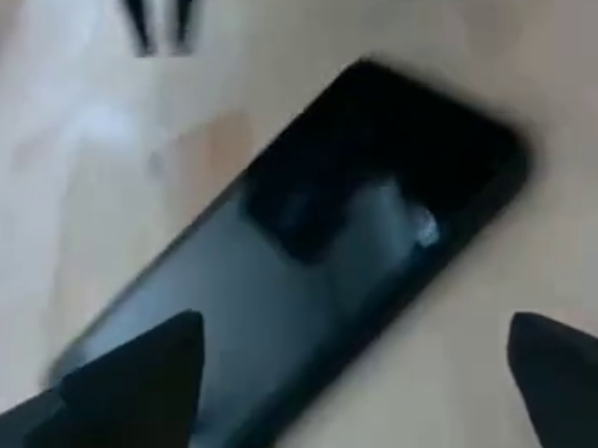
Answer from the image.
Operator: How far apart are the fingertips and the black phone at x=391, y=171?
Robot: 70 millimetres
